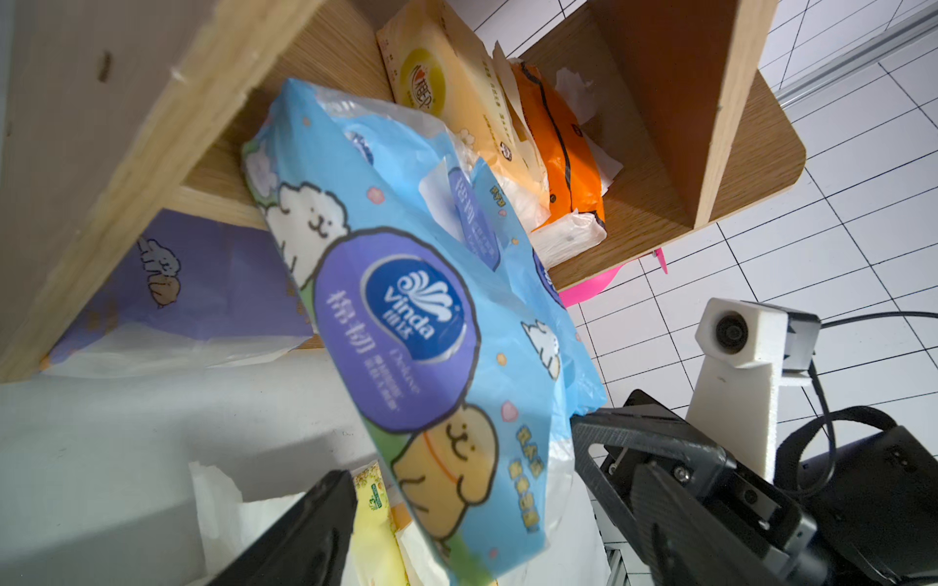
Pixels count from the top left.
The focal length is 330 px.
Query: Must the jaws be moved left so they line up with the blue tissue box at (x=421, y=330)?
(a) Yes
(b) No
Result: (a) Yes
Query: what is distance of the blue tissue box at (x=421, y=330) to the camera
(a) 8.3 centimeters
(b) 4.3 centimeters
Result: (a) 8.3 centimeters
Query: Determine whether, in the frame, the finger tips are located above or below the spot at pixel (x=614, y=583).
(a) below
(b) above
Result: (b) above
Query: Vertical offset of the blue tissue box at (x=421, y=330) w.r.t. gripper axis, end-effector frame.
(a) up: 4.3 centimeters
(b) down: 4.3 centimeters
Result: (a) up: 4.3 centimeters
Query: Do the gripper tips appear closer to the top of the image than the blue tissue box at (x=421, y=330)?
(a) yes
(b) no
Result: (b) no
